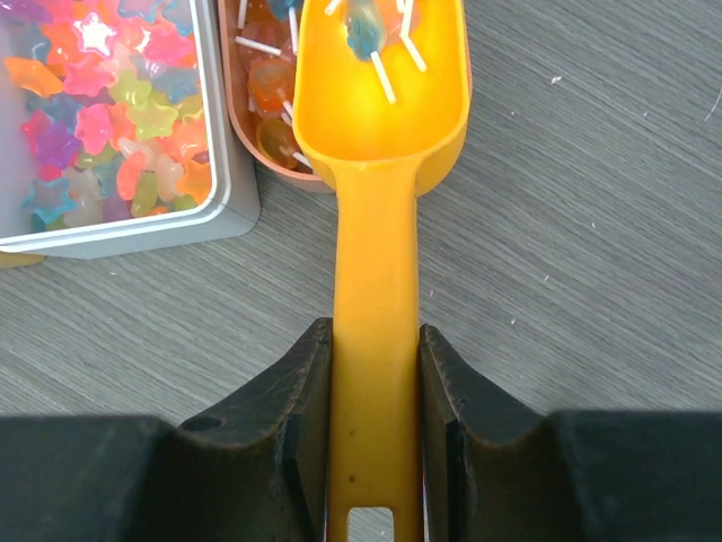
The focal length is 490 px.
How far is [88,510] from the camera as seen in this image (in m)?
0.031

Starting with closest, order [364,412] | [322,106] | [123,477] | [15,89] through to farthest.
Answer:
[123,477] < [364,412] < [322,106] < [15,89]

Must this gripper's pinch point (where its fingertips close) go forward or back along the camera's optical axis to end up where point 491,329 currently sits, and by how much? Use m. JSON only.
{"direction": "forward", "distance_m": 0.090}

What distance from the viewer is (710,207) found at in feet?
0.781

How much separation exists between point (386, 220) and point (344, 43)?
0.300ft

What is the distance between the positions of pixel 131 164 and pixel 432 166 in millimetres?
144

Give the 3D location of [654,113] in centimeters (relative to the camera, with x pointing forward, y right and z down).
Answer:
(24.1, 15.0, -8.0)

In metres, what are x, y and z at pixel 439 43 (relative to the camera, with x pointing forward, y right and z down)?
(0.184, 0.030, -0.086)

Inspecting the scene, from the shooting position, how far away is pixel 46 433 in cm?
3.4

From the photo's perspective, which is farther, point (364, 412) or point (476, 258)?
point (476, 258)

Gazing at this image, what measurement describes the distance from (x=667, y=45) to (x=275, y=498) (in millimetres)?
285

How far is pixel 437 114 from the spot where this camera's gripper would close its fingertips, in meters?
0.084

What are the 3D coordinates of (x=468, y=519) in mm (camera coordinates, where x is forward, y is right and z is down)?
(59, 13, 31)

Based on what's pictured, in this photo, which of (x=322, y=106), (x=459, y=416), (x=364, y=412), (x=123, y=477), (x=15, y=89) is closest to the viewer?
(x=123, y=477)

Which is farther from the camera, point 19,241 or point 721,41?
point 721,41

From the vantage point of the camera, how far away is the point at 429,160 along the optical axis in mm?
151

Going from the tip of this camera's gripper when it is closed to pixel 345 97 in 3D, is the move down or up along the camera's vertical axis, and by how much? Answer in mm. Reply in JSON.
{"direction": "up", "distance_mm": 87}

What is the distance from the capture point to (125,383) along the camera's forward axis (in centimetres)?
24.4

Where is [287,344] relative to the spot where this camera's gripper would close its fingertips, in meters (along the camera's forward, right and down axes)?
(0.093, -0.041, 0.016)

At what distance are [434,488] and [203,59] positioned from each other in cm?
17.3

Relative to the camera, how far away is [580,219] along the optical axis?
9.44 inches

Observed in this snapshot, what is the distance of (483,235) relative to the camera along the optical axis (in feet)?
0.791

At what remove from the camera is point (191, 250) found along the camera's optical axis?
0.804ft

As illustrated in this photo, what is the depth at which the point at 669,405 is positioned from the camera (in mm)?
235

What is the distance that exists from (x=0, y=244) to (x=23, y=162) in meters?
0.053

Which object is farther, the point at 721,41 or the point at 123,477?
the point at 721,41

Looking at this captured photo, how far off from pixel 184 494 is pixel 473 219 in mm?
216
